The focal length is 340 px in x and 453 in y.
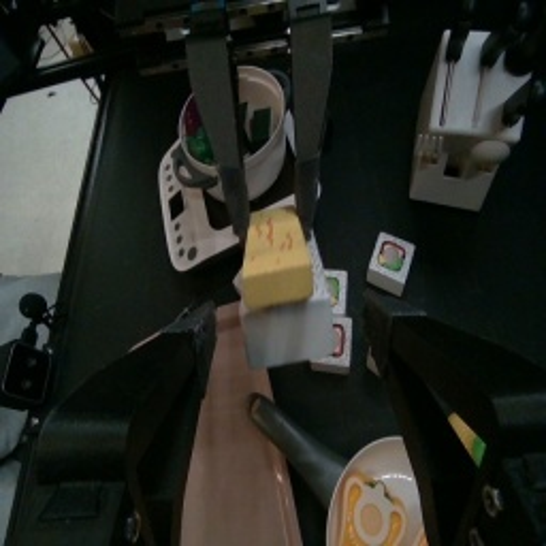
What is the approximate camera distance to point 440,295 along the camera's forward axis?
0.330 m

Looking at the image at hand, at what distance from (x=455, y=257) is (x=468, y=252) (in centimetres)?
1.4

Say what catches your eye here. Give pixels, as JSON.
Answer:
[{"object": "egg sushi", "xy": [274, 259]}]

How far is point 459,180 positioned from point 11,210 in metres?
1.748

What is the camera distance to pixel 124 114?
21.08 inches

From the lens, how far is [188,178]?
349mm

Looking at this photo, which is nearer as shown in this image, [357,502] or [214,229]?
[357,502]

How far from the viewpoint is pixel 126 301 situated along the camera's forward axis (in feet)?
1.272

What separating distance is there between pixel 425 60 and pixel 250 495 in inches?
18.69

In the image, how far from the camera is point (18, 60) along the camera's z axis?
24.00 inches

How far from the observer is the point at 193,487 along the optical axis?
0.966 ft

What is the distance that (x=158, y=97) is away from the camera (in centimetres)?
54.0

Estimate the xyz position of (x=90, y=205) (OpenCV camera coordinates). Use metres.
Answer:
(-0.255, -0.068, 0.461)

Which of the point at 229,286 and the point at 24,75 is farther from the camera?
the point at 24,75

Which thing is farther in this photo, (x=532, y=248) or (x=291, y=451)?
(x=532, y=248)

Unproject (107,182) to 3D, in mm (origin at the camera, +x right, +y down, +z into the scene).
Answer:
(-238, -95, 474)

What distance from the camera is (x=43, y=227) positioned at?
1.377m

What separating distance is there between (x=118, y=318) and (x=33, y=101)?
192.0cm
